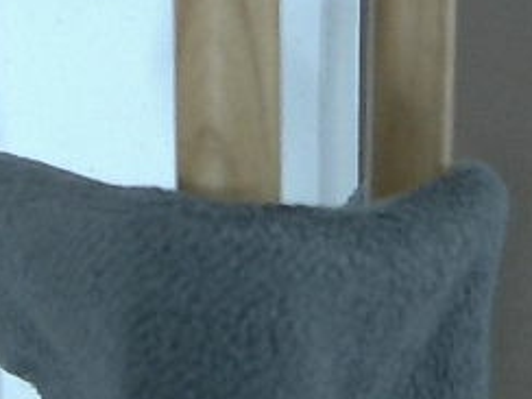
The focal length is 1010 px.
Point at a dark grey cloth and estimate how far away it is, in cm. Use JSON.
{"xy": [256, 376], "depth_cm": 11.6}
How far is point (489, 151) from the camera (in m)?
0.32
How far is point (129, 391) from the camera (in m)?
0.12
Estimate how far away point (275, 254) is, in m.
0.12
